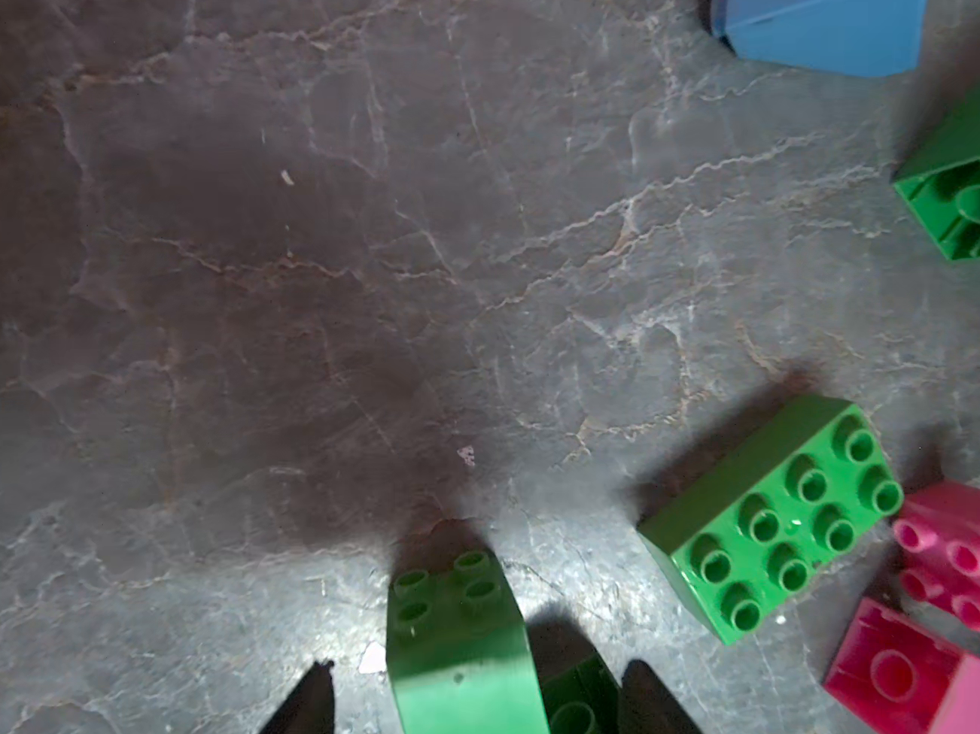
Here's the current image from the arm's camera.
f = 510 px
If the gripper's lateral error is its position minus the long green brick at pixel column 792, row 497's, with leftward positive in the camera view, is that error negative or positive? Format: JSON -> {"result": "positive"}
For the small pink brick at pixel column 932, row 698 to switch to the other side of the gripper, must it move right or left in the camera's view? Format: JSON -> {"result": "left"}
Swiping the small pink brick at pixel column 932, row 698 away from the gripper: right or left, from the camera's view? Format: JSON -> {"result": "right"}
